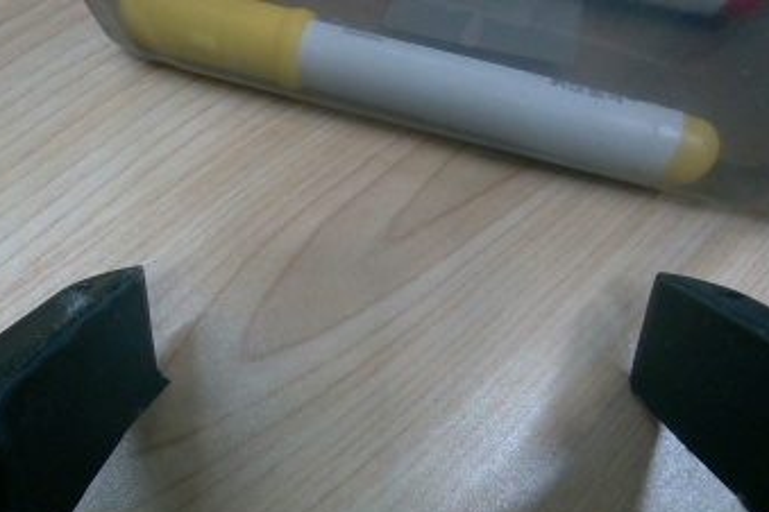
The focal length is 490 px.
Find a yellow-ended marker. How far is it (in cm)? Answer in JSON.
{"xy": [624, 139], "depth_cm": 10.5}
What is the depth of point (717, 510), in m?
0.090
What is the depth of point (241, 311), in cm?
10.5
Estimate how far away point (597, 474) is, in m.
0.092
